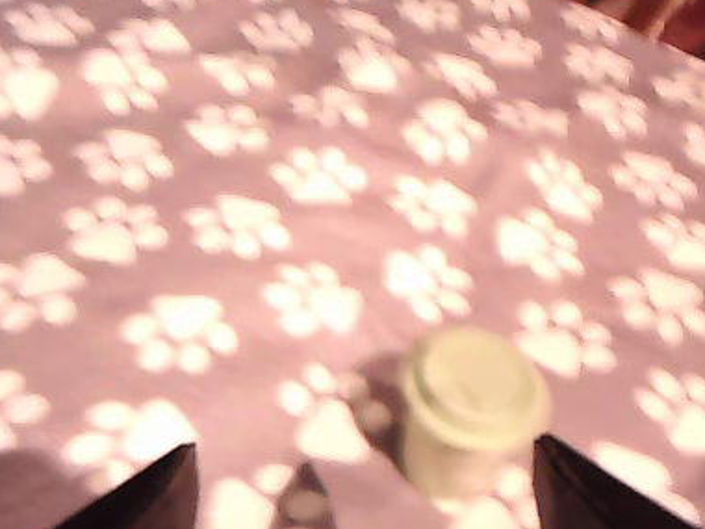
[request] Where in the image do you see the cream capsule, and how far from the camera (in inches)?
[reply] (474, 414), 7.7 inches
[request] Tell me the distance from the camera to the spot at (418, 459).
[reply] 8.6 inches or so.
